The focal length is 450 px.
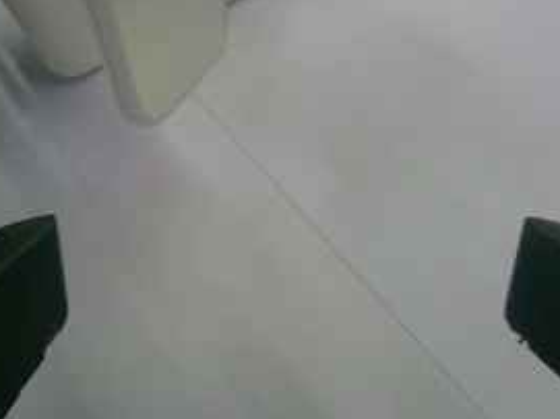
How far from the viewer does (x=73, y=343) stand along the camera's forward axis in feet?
0.707

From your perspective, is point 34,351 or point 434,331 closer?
point 34,351

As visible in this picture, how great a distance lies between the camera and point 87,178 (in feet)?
0.874

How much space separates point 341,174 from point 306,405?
0.126 metres

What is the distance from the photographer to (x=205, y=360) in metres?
0.211

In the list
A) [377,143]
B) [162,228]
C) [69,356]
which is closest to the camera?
[69,356]

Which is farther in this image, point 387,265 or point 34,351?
point 387,265

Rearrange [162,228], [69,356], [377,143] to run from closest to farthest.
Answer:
[69,356]
[162,228]
[377,143]

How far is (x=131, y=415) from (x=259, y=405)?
2.31 inches

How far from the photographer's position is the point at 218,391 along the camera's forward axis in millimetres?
204

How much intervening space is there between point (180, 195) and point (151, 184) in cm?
2.0

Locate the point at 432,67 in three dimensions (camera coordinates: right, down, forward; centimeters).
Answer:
(10.0, -9.4, 30.5)

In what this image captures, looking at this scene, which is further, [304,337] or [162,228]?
[162,228]

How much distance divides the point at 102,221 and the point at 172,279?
0.058 metres

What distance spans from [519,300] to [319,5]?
11.93 inches

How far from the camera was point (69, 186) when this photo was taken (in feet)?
0.865

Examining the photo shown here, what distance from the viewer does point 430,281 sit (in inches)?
9.00

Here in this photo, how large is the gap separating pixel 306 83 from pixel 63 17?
0.158 metres

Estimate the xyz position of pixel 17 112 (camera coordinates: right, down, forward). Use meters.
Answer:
(-0.182, -0.068, 0.296)

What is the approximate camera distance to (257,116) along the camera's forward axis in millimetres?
287

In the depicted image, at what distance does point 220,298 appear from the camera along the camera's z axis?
0.227m

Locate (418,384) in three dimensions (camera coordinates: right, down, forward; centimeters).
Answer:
(6.1, 7.8, 20.5)

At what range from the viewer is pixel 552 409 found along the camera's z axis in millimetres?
199
